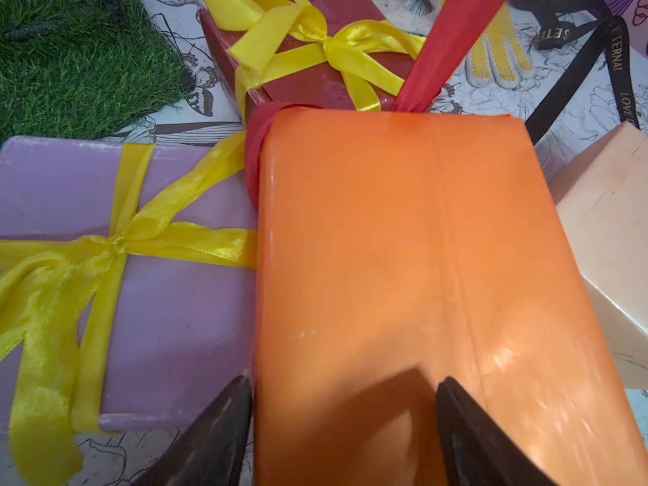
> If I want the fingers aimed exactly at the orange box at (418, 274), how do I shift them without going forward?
28 mm to the right, 29 mm up
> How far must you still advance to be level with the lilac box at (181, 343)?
24 mm
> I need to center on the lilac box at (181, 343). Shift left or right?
Left
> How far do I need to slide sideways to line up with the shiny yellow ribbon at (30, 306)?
124 mm to the left
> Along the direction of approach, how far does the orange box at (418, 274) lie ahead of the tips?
25 mm
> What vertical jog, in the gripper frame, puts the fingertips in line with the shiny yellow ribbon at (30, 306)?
17 mm up
